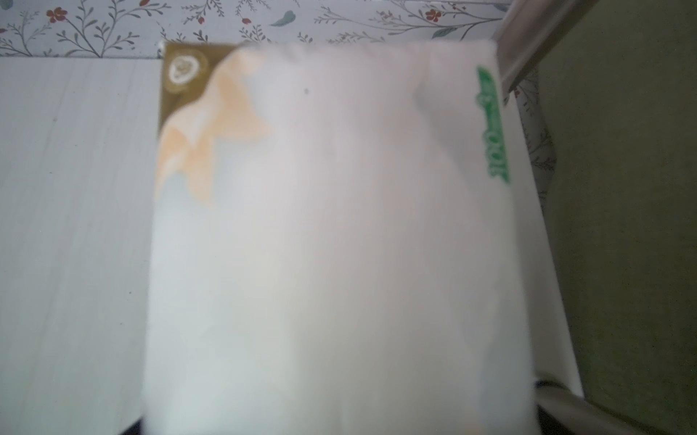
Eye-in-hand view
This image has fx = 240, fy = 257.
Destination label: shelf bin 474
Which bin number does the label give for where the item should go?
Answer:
The label says it should go in bin 474.
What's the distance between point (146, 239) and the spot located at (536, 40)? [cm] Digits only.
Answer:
20.6
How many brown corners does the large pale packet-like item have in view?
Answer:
Just one
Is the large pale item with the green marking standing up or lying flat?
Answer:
It appears to be lying flat.
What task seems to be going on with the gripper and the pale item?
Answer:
The gripper seems to be handling or reaching for a flat, pale packet-like item on a white surface.
